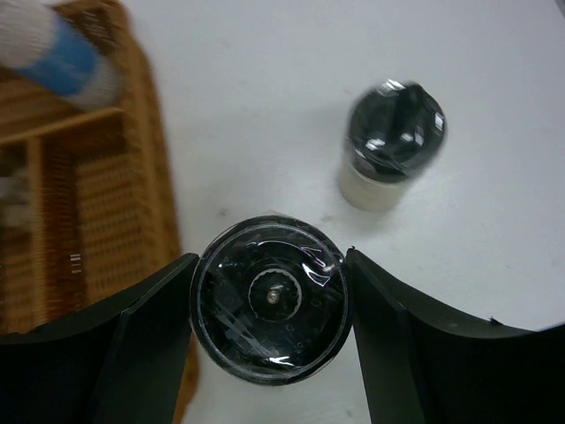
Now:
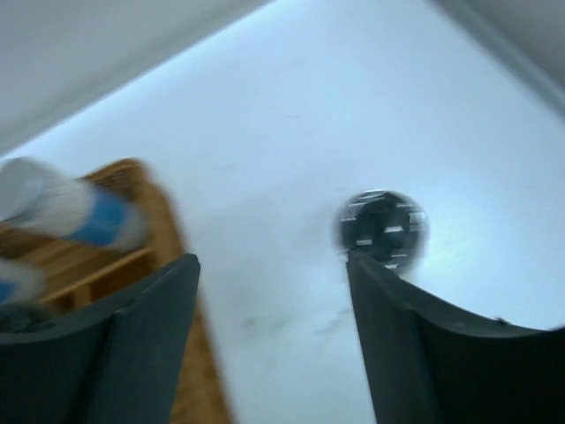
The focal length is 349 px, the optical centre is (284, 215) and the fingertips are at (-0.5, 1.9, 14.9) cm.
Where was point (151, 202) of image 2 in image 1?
[129, 56]
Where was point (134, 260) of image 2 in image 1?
[100, 118]
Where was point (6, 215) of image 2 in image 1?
out of view
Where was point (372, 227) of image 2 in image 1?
[387, 124]
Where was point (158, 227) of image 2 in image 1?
[134, 88]
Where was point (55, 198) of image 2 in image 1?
[1, 8]
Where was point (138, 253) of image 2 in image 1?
[105, 111]
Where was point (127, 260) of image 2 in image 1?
[91, 117]
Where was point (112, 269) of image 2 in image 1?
[71, 125]
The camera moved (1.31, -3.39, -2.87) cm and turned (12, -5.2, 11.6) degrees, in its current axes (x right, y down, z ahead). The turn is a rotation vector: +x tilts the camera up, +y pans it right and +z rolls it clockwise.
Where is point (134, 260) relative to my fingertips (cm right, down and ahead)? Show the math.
In image 1: (100, 118)
Lens distortion: small
With the camera's turn undone = (100, 118) rotated by (-12, 5.2, -11.6) degrees = (135, 228)
Parallax in y = 228 - 260 = -32 px
Pixels from centre = 228 - 215 = 13 px
Depth = (focal length * move down - pixels from centre * move ahead) / parallax = (349 * (-3.39) - 13 * (-2.87)) / (-32) = (-1183.11 - (-37.31)) / (-32) = -1145.8 / (-32) = 35.8 cm
Right of the camera = (x - centre x) * depth / focal length = (134 - 284) * 35.8 / 349 = -15.4 cm
Down from the camera = (y - centre y) * depth / focal length = (260 - 215) * 35.8 / 349 = 4.6 cm
Offset = (right, down, depth) - fingertips = (-15.4, 4.6, 35.8) - (-0.5, 1.9, 14.9) = (-14.9, 2.7, 20.9) cm
Would the fingertips close on that exact spot? no
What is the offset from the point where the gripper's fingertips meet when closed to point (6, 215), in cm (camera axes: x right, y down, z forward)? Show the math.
In image 1: out of view, so can't triangulate
Estimated depth ~ 28.2 cm
Right of the camera ~ -22.8 cm
Down from the camera ~ 0.1 cm
Offset = (right, down, depth) - fingertips = (-22.8, 0.1, 28.2) - (-0.5, 1.9, 14.9) = (-22.3, -1.8, 13.3) cm
Would the fingertips close on that exact spot? no
